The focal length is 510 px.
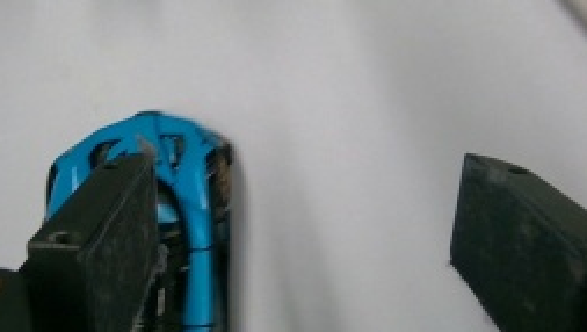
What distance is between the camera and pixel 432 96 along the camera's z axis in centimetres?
21.2

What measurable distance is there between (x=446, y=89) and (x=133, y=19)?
15.3 cm

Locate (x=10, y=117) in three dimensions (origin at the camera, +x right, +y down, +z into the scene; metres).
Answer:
(-0.134, -0.023, 0.228)

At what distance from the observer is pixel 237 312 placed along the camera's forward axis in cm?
18.1

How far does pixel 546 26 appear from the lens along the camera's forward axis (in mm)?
222

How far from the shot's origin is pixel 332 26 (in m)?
0.232

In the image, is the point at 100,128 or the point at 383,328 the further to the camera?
the point at 100,128

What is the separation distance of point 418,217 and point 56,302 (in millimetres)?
146

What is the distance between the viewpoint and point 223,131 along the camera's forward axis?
214 mm

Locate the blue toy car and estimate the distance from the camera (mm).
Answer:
[172, 254], 167 mm

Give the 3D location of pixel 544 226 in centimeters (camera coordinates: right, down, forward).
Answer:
(3.7, 0.9, 7.8)

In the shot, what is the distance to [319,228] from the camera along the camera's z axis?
0.192m

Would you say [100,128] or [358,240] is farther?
[100,128]

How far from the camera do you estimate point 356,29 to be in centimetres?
23.0

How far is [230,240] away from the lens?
0.193m

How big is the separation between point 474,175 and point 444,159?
106 mm

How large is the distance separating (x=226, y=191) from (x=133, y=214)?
10.2 cm

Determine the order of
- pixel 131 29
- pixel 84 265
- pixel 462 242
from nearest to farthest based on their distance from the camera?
1. pixel 84 265
2. pixel 462 242
3. pixel 131 29
